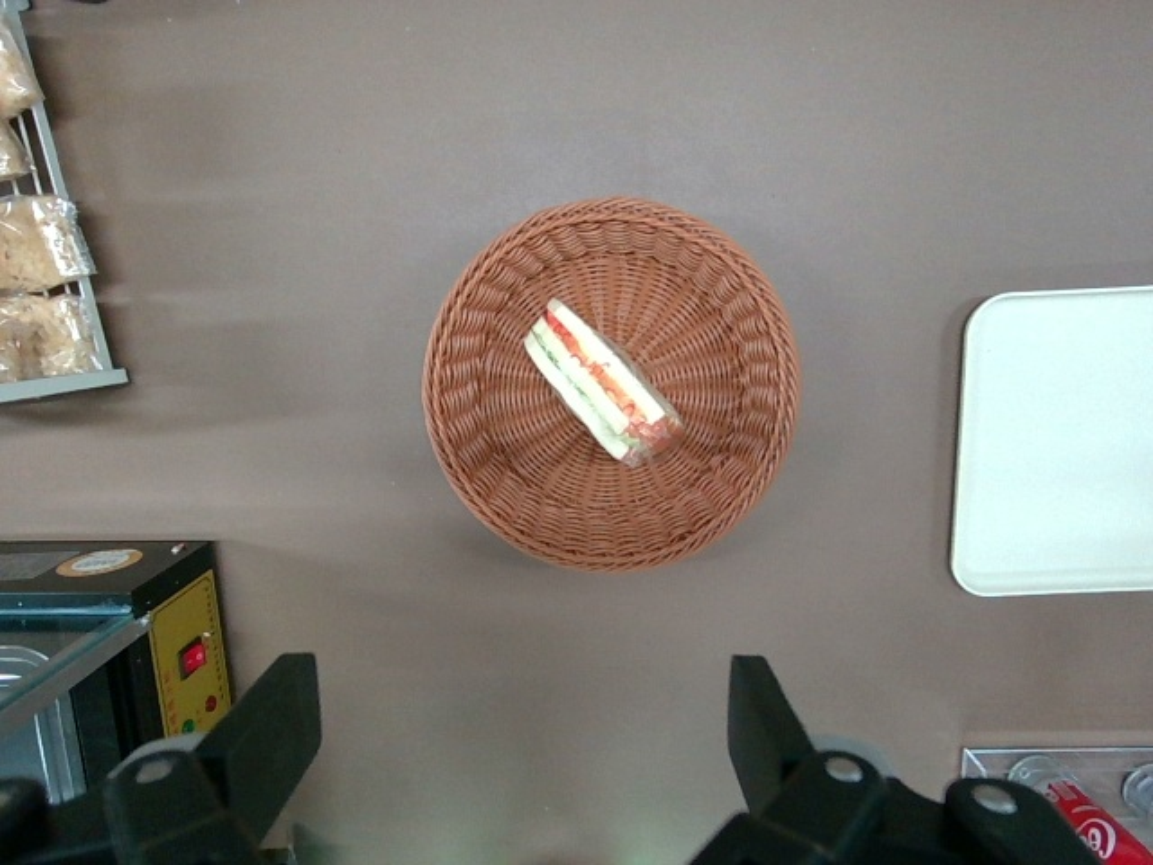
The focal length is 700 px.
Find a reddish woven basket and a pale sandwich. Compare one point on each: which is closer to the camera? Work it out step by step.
Reddish woven basket: pixel (489, 451), depth ≈ 59.2 cm
Pale sandwich: pixel (602, 382), depth ≈ 49.4 cm
Compare the depths: 49.4 < 59.2
Closer: pale sandwich
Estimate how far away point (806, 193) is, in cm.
56.1
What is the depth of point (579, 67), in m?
0.547
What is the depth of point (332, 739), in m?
0.674
